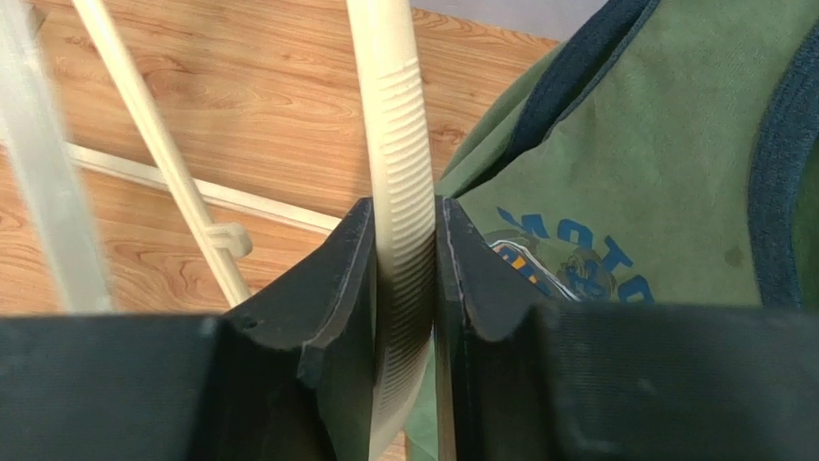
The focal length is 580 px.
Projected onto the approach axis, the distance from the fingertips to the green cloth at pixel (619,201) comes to 7.4 cm.
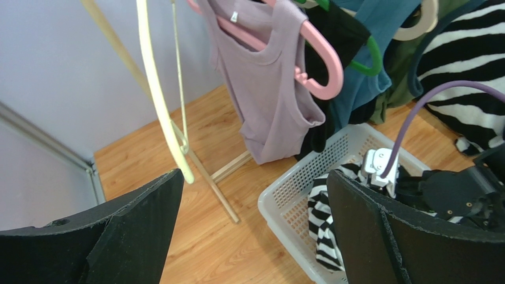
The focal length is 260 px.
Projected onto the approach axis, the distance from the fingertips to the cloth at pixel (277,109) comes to 25.3 cm.
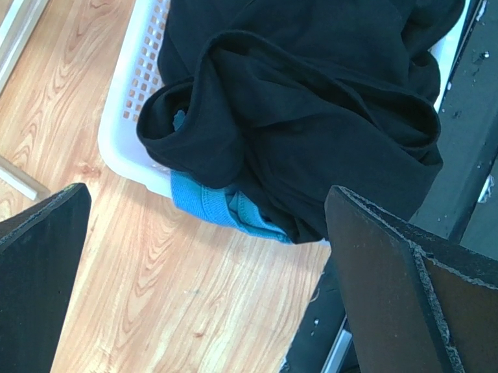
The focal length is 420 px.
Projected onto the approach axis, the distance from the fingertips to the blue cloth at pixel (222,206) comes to 8.8 cm.
